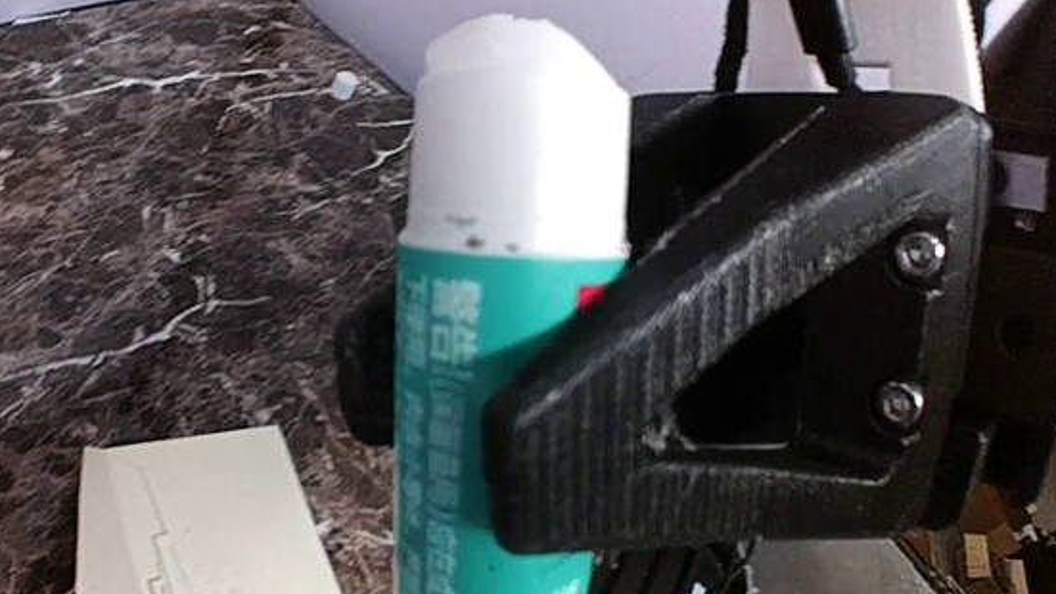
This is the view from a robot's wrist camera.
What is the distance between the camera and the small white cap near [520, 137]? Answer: 53 millimetres
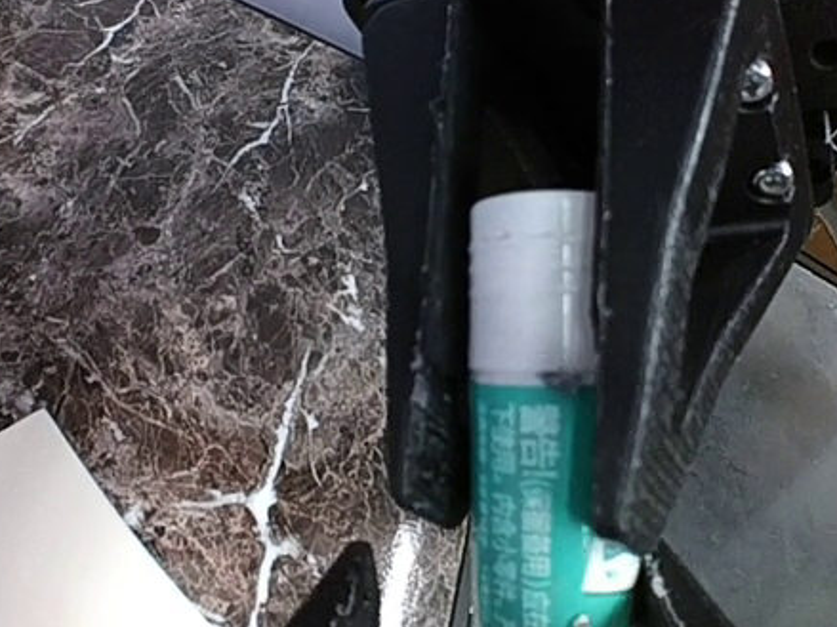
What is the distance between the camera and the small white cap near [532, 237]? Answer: 76 millimetres
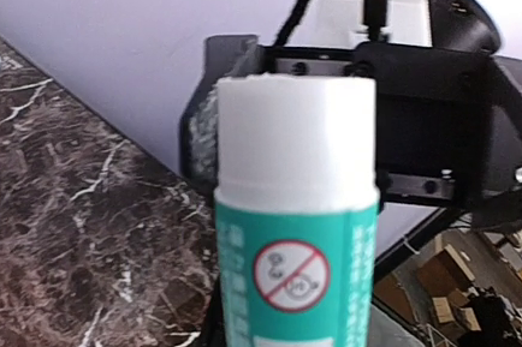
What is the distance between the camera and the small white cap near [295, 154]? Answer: 48 millimetres
